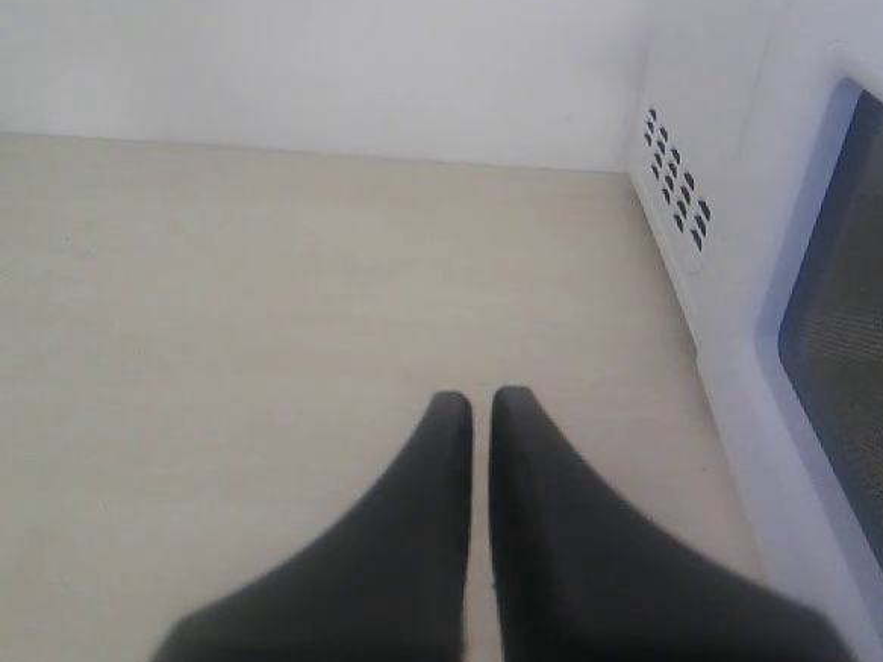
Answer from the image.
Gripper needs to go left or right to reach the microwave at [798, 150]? right
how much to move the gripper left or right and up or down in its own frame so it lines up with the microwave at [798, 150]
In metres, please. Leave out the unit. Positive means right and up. (0.102, 0.023)
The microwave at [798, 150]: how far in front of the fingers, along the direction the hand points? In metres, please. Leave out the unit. 0.144
